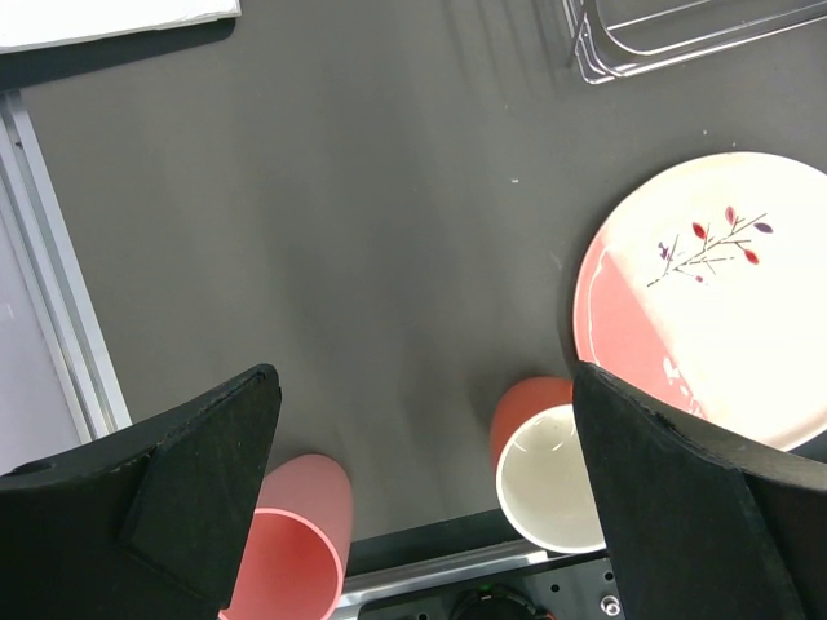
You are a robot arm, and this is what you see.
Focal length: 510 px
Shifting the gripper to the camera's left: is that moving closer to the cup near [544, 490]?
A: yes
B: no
B

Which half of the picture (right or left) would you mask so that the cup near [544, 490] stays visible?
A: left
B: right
A

